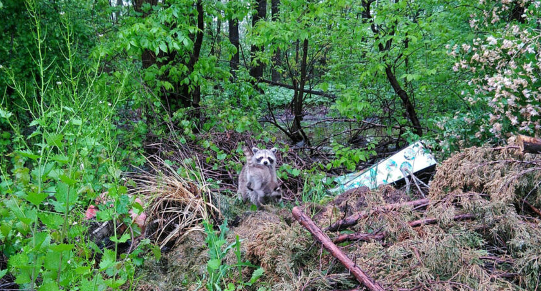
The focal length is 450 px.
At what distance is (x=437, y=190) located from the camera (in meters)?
3.63

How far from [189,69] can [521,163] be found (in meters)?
5.08

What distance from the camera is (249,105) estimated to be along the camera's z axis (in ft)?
24.1

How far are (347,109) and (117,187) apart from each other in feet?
13.1

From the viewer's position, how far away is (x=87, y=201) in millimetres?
3161

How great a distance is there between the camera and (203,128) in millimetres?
6467

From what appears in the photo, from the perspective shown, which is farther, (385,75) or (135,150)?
(385,75)

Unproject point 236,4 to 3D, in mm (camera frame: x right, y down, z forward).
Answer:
(-535, -2171, 7006)

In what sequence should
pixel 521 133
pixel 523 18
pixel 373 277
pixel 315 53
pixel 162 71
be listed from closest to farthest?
pixel 373 277 → pixel 521 133 → pixel 523 18 → pixel 162 71 → pixel 315 53

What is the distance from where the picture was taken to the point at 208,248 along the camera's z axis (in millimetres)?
3596

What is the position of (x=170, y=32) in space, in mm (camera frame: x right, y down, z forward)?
(-1269, -1431, 5688)

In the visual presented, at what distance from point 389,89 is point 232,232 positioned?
4.66 metres

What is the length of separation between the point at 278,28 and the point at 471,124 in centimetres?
285

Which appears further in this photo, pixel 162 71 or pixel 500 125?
pixel 162 71

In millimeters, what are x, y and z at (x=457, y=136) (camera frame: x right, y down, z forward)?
(1922, -92, 4842)

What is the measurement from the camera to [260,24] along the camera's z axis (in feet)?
21.1

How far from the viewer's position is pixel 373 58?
21.4 ft

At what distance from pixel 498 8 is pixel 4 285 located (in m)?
5.65

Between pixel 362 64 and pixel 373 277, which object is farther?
pixel 362 64

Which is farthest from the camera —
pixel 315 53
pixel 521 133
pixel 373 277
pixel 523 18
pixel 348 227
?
pixel 315 53

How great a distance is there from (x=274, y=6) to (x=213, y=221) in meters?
6.40

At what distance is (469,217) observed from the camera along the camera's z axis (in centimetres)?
315

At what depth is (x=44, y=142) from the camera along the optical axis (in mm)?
2721
